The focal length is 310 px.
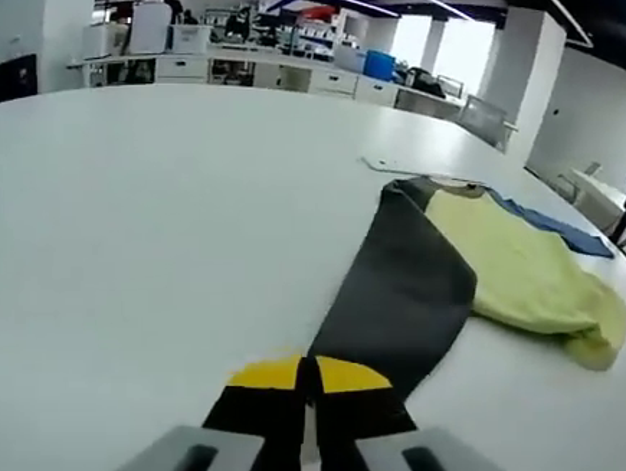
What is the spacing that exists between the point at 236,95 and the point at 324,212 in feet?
1.970

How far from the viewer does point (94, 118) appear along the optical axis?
20.02 inches

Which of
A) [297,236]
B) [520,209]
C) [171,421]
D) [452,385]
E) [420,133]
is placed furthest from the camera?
[420,133]

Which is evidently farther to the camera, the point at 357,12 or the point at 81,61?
the point at 357,12

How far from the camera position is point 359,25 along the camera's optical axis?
461.1cm

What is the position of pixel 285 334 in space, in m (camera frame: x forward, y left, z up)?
(0.219, 0.020, -0.074)

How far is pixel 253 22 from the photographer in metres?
4.955

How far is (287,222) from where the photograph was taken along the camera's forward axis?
328 millimetres

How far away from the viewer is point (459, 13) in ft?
13.286

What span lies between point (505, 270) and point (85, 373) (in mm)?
428

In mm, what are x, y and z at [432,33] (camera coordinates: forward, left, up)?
(4922, -2513, 4144)

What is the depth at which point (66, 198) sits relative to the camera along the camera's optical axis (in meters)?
0.289

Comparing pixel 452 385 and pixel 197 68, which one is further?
pixel 197 68

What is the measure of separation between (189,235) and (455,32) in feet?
21.007

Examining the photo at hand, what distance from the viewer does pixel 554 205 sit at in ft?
1.974

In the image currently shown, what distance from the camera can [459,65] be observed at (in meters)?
4.519

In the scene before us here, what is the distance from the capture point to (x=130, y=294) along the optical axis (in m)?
0.216

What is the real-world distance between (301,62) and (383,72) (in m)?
0.728

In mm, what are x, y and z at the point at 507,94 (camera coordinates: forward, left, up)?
(3329, -2785, 1980)

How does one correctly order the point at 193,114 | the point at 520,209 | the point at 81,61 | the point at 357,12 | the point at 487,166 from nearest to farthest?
the point at 520,209
the point at 193,114
the point at 487,166
the point at 81,61
the point at 357,12

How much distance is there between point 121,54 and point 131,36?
11.13 inches

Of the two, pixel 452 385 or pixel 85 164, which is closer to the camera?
pixel 452 385

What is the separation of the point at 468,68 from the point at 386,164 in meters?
5.507
